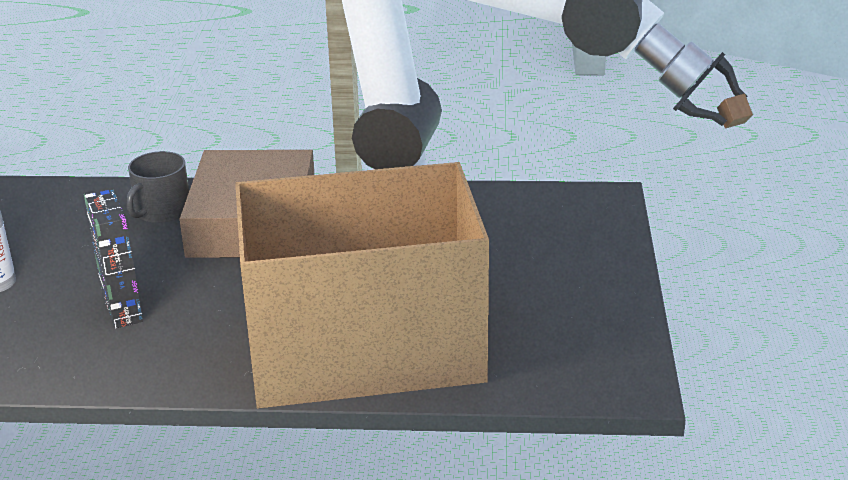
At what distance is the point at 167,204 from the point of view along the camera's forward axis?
200.1 centimetres

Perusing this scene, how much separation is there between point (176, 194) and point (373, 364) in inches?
21.89

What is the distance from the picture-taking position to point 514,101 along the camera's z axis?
12.929 ft

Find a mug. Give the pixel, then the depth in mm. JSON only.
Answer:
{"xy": [157, 186], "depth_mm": 1980}

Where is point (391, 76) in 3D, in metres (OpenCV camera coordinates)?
(-0.046, -0.234, 1.819)

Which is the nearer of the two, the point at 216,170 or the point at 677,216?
the point at 216,170

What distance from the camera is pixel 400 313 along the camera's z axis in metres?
1.579

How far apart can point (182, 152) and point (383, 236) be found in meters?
2.069

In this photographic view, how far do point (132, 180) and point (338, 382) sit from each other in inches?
22.77

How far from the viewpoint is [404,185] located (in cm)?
171.0

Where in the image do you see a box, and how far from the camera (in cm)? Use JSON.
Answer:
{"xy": [113, 257], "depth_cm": 171.8}

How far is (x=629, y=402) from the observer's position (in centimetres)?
162.0

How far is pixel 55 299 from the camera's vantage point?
6.032 ft

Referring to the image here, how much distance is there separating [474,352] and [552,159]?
80.62 inches

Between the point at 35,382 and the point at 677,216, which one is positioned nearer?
the point at 35,382

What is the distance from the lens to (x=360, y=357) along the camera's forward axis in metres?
1.606

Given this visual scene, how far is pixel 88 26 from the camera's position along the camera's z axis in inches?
177.59

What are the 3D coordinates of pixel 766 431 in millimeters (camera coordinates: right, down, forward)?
(706, 395, 2621)

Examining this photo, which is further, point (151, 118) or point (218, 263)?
point (151, 118)
